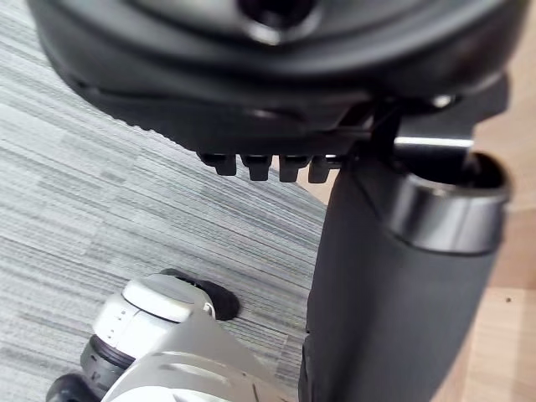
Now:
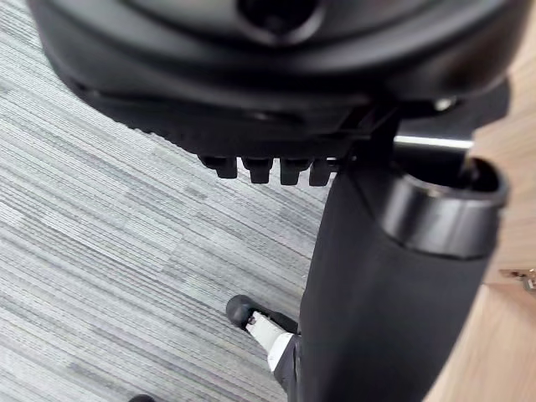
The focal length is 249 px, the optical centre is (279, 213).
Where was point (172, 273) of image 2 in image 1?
[96, 255]
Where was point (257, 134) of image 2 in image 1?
on the gripper
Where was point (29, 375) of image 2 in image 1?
out of view
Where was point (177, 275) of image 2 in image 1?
[102, 257]
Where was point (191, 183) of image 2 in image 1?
[107, 168]
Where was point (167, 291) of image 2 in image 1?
[92, 273]
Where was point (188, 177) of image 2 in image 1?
[103, 162]
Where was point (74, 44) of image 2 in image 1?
on the gripper
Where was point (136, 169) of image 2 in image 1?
[46, 157]
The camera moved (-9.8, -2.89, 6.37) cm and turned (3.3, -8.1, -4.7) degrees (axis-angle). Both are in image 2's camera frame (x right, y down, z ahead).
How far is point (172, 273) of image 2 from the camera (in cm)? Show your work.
Match in image 1: (96, 255)
Lens distortion: small
Without the rotation = (96, 255) rotated by (-3.3, 8.1, 4.7) degrees = (141, 253)
Parallax in x = 141 - 172 = -31 px
Pixels from centre = 141 - 279 = -138 px
Depth = (focal length × move right - pixels from centre × move ahead) / parallax = (249 × (-9.8) - (-138) × 6.37) / (-31) = (-2440.2 - (-879.06)) / (-31) = -1561.14 / (-31) = 50.4 cm
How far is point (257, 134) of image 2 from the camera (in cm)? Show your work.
Match in image 1: it moves with the camera, so can't triangulate
Estimated depth ≈ 5.7 cm
